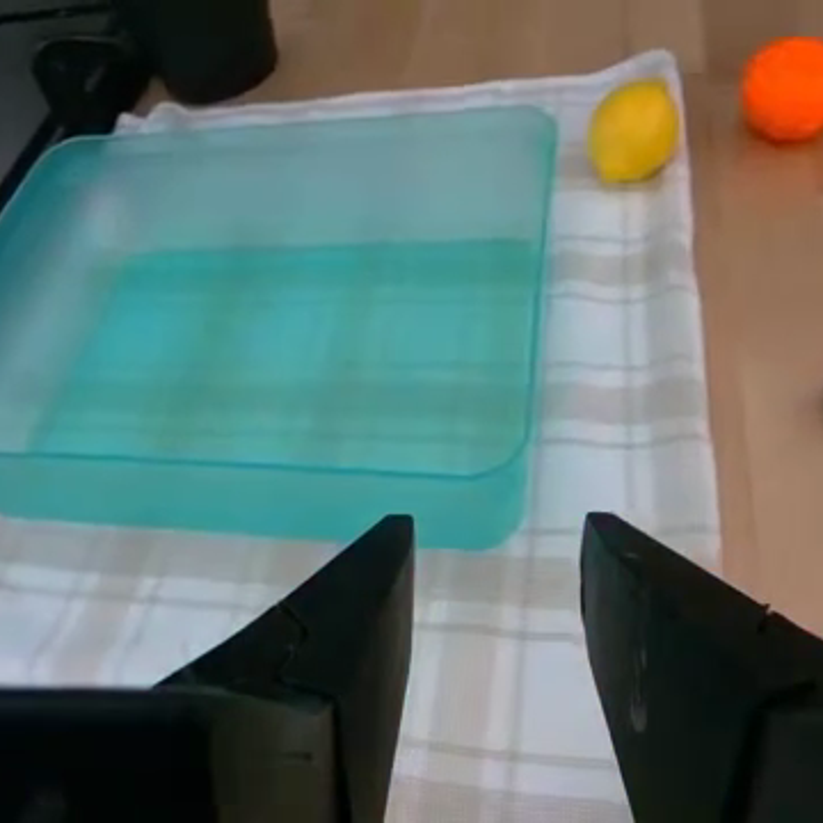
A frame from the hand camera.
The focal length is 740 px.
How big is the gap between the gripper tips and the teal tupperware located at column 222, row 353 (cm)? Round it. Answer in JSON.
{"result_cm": 28}

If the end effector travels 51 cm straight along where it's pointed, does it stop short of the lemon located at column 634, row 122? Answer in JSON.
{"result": false}

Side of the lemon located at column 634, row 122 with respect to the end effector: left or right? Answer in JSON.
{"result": "right"}

